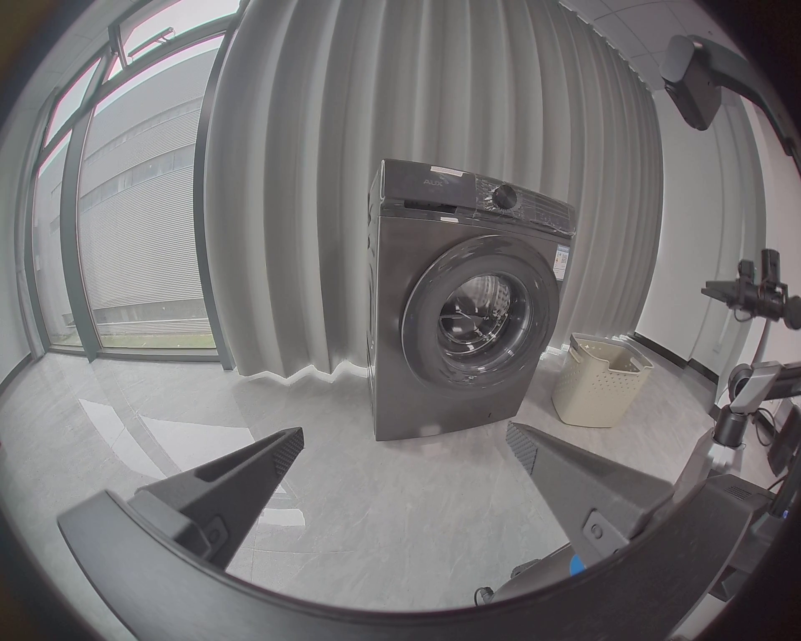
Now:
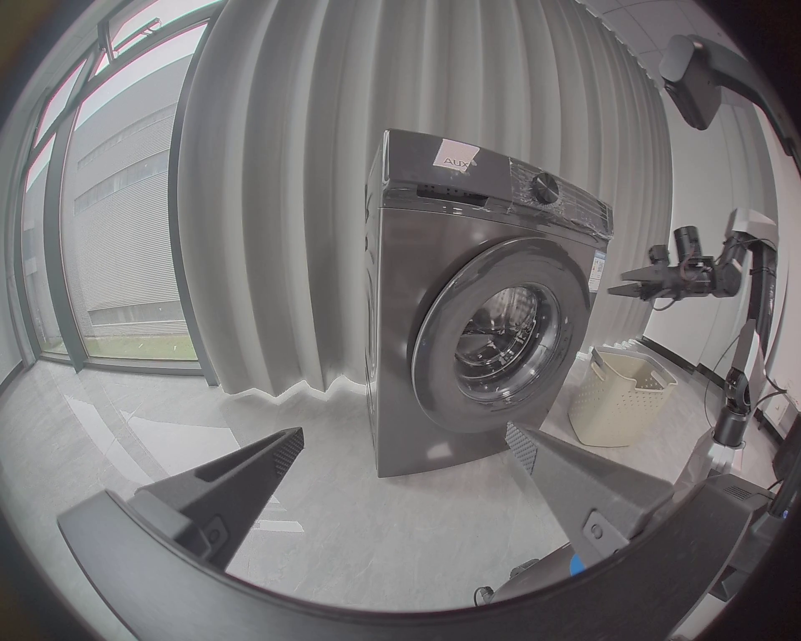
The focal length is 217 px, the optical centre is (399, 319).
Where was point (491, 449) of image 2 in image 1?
[476, 421]
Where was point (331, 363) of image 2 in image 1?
[337, 348]
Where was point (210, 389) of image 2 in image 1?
[225, 373]
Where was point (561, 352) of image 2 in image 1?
[538, 335]
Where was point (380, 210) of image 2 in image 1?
[379, 217]
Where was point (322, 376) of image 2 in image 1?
[328, 359]
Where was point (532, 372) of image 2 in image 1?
[509, 351]
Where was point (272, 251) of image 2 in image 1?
[287, 249]
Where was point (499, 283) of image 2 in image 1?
[470, 272]
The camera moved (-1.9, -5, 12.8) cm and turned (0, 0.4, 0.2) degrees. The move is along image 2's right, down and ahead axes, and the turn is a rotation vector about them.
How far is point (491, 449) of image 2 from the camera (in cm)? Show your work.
In image 1: (476, 421)
Lens distortion: too large to triangulate
Depth by eye ≈ 62.2 cm
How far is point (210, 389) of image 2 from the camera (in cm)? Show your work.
In image 1: (225, 373)
Lens distortion: too large to triangulate
Depth by eye ≈ 82.5 cm
